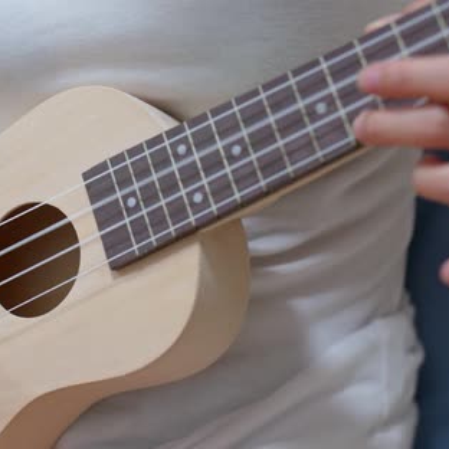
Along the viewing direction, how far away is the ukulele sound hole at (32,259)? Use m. 0.603
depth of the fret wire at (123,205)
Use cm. 54.1
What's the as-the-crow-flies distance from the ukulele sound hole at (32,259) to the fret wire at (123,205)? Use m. 0.081
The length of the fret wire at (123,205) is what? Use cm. 4.3
